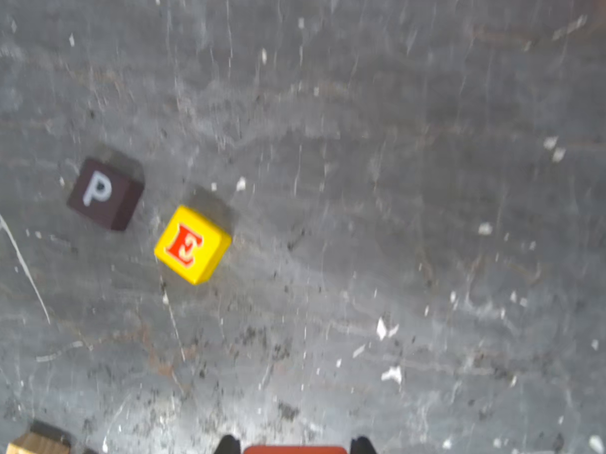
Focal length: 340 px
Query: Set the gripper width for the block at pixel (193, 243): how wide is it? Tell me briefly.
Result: 3.2 centimetres wide.
